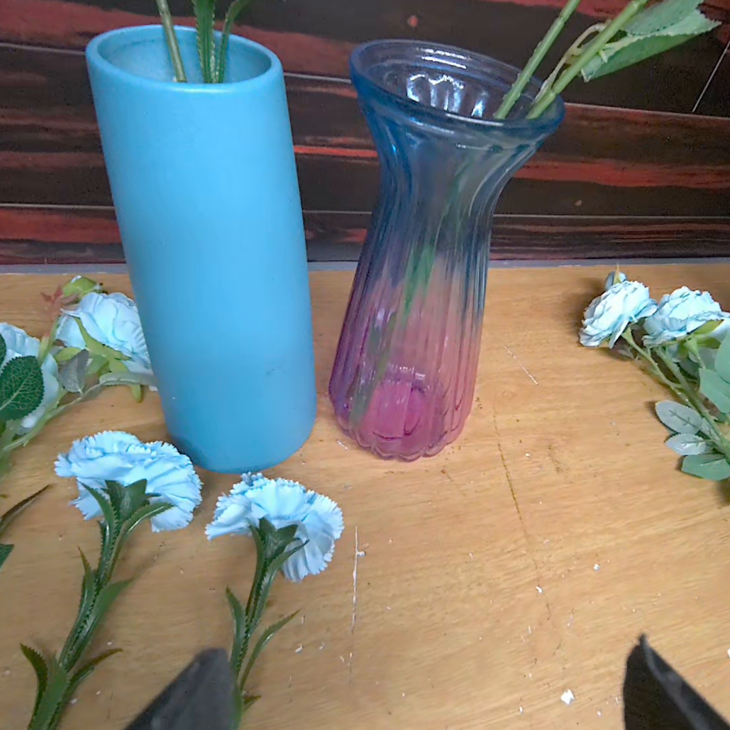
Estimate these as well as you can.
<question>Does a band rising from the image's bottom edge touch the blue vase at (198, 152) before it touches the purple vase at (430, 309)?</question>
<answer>No.</answer>
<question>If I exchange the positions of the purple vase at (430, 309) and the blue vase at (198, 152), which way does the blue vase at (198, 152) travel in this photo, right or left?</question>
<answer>Right.</answer>
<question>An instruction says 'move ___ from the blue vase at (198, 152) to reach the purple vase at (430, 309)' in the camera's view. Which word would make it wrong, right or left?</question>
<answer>Left.</answer>
